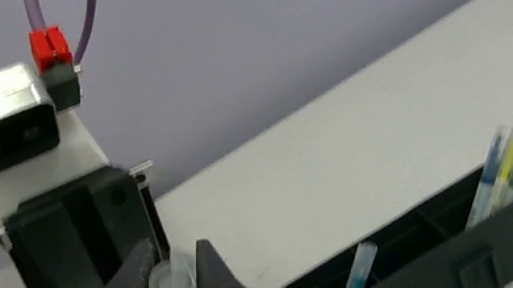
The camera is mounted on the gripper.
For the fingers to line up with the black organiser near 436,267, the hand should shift 21.1 cm to the right.
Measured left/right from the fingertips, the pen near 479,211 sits 26.2 cm to the right.
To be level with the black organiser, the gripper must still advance 13.2 cm.
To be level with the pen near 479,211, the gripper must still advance 18.3 cm.
